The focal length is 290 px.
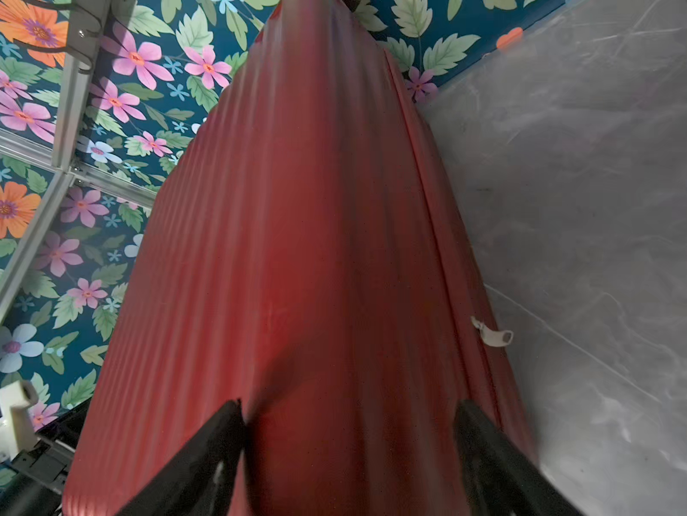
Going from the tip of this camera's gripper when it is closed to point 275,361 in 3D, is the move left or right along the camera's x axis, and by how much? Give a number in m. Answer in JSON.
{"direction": "left", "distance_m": 0.024}

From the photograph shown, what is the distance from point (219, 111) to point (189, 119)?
0.370 meters

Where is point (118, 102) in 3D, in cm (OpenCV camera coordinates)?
(-42.7, -27.6, 54.3)

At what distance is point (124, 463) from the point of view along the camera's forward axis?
187mm

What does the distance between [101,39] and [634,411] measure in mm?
718

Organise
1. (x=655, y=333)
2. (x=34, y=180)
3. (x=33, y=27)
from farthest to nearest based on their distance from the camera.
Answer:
(x=34, y=180) → (x=33, y=27) → (x=655, y=333)

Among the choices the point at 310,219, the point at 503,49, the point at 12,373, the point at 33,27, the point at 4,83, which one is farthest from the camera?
the point at 12,373

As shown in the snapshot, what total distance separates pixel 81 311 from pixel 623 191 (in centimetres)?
98.5

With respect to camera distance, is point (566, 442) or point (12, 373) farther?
point (12, 373)

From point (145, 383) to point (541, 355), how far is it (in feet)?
1.033

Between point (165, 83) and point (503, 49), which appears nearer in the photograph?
point (503, 49)

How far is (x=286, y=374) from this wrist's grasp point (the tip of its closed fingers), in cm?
2.2

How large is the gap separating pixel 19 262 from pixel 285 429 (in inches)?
33.45

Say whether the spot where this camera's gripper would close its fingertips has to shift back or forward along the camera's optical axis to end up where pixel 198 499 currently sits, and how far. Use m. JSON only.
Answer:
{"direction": "back", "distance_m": 0.023}

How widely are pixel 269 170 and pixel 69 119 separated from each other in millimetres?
652

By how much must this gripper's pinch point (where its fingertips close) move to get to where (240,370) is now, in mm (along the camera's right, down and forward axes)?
(-40, -6, 19)

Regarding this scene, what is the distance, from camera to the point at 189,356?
0.522 feet

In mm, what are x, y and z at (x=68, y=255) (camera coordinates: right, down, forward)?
(-652, -8, 690)

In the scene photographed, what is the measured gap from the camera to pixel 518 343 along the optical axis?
0.269 meters

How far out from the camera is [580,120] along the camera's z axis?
282 mm

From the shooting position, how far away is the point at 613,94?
10.54 inches

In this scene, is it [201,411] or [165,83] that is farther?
[165,83]

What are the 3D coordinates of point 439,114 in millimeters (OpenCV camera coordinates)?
(141, -198, 417)

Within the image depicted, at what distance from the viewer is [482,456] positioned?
0.250 ft

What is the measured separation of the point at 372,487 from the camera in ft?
0.305

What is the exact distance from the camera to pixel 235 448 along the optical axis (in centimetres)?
9.1

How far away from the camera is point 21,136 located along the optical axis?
0.633 metres
